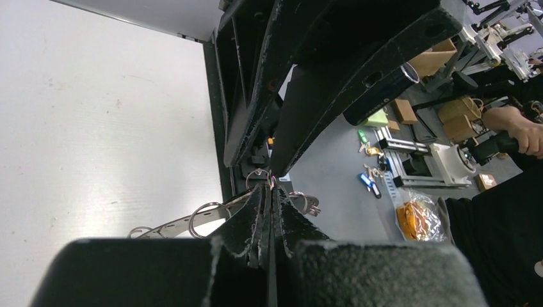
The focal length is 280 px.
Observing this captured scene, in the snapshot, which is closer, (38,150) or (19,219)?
(19,219)

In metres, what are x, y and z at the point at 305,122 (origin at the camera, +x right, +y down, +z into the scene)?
(0.017, -0.019, 0.159)

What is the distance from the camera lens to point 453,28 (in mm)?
120

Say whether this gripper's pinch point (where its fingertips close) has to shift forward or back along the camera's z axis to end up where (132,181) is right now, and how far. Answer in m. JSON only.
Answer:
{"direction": "forward", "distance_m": 0.277}

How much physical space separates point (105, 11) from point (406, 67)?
2.291ft

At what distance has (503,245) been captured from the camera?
84.3cm

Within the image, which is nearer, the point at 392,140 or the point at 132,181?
the point at 132,181

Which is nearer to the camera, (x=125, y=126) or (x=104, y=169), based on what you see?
(x=104, y=169)

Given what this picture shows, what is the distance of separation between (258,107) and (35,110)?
1.405 ft

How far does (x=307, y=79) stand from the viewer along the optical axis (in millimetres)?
165

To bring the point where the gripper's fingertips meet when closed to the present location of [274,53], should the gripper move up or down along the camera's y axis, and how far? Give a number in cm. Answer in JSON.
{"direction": "up", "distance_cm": 6.4}

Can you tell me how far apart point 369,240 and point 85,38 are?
711mm

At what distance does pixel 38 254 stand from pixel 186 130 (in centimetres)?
27.7

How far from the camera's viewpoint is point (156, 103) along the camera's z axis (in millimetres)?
510

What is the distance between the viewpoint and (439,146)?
0.99m

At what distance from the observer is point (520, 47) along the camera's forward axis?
3.33 meters

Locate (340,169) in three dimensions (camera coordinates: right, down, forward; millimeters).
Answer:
(167, 33, 705)

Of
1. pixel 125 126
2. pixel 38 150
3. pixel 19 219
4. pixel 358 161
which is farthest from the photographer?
pixel 358 161

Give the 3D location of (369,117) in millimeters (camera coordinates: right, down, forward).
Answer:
(288, -118, 846)

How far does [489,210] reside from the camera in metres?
0.92

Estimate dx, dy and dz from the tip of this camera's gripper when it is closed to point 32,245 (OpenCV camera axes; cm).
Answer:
(-29.2, 8.9, 18.2)

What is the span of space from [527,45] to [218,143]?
4.38 metres

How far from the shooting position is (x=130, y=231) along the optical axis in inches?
15.43

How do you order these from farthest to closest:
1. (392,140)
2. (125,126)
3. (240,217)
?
1. (392,140)
2. (125,126)
3. (240,217)

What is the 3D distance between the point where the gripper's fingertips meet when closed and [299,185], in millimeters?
463

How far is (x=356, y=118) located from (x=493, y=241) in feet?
1.95

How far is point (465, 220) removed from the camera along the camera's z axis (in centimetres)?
91.0
